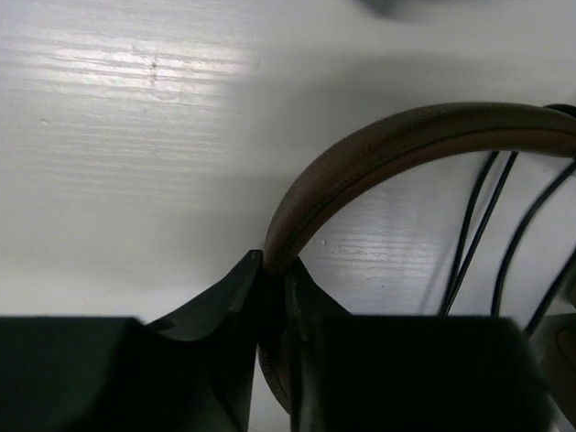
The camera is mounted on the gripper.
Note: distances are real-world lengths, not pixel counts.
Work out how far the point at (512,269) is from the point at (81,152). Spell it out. Nineteen centimetres
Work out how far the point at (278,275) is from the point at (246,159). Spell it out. Five centimetres
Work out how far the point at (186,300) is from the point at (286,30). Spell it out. Twelve centimetres
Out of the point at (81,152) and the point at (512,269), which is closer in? The point at (81,152)
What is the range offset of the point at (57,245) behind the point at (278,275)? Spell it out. Two centimetres
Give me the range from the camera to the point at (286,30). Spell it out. Thirteen centimetres
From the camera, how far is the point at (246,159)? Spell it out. Fourteen centimetres
